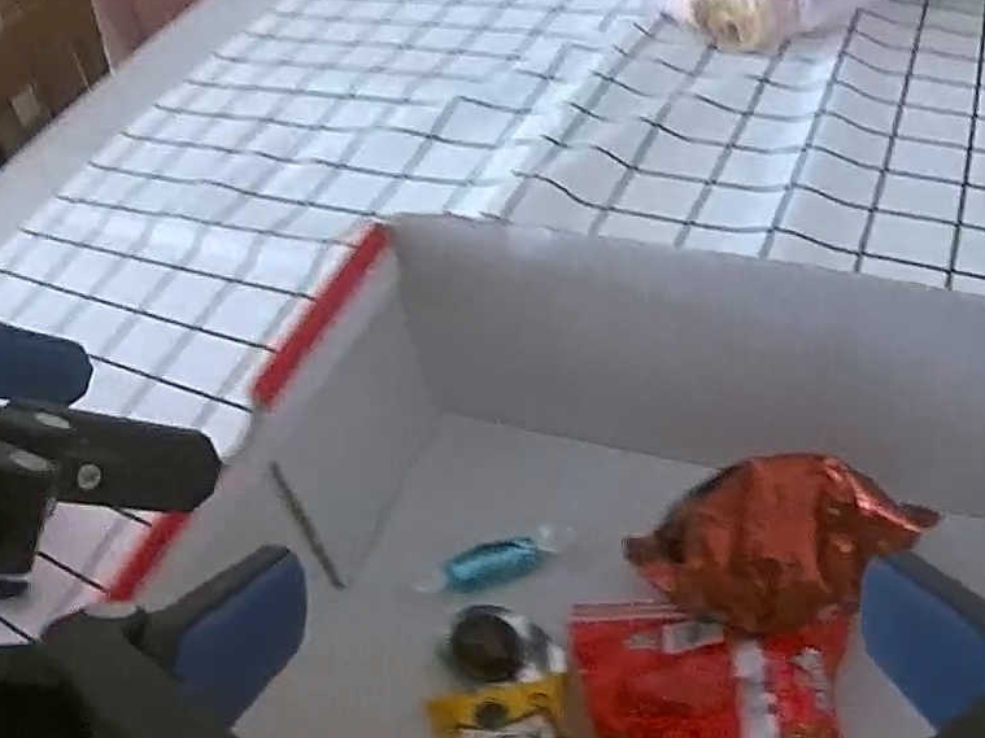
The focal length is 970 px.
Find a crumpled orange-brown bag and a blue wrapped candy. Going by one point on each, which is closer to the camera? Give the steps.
Crumpled orange-brown bag: pixel (768, 541), depth: about 29.6 cm
Blue wrapped candy: pixel (492, 560), depth: about 35.9 cm
Compare the depths: 29.6 < 35.9
Closer to the camera: crumpled orange-brown bag
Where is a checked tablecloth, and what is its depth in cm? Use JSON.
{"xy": [609, 99], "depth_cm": 59.4}
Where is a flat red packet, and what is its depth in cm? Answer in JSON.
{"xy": [705, 716], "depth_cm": 28.3}
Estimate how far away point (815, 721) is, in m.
0.271
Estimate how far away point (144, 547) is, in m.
0.262
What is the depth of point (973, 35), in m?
0.630
